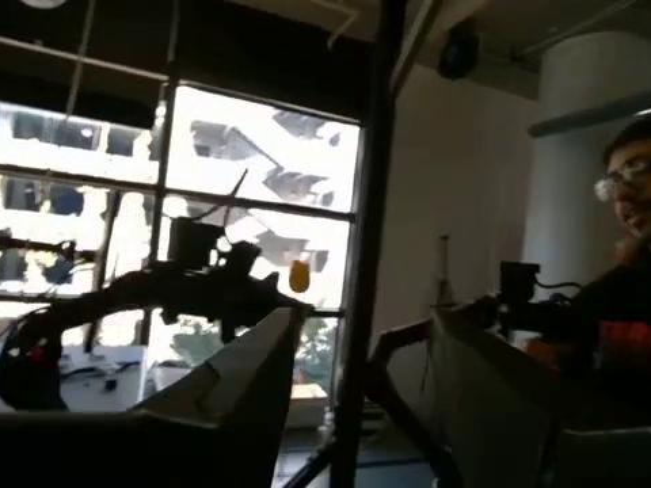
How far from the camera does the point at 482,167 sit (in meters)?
3.68

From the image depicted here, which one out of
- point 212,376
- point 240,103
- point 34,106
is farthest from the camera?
point 240,103

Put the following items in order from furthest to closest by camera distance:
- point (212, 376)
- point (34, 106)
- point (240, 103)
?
point (240, 103)
point (34, 106)
point (212, 376)

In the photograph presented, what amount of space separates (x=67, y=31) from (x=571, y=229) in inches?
143.73

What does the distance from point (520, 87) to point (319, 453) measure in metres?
3.59

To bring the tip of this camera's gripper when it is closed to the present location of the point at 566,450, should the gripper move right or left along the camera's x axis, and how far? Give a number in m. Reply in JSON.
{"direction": "right", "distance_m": 0.020}

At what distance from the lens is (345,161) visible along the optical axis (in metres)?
3.78

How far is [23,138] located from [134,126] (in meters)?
0.71

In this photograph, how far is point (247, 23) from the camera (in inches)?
131.18

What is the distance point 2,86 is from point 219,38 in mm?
1470

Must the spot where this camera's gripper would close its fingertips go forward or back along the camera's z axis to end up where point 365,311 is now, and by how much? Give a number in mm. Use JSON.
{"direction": "forward", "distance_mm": 623}

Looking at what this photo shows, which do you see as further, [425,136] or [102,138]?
[425,136]

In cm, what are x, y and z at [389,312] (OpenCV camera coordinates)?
(53.5, 56.9, 364.5)

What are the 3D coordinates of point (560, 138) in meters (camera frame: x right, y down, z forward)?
(1.668, -0.745, 3.097)

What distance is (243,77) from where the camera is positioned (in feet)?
11.01

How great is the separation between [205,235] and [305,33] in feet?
10.79

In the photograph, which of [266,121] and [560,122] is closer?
[560,122]

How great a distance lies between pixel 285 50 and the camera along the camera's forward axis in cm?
344.3

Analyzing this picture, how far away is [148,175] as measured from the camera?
3274mm

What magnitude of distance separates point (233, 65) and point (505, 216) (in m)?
2.46

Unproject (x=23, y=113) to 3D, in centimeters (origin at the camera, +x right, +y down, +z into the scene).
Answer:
(-203.1, -88.1, 293.4)

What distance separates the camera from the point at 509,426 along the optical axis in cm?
6.8

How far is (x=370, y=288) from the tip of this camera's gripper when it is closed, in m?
0.63

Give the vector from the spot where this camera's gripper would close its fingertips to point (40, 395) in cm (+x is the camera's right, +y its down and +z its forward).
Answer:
(-44.1, 20.8, 54.5)

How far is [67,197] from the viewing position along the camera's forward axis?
3.08m

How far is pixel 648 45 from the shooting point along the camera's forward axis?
2.82 metres

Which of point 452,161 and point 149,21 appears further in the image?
point 452,161
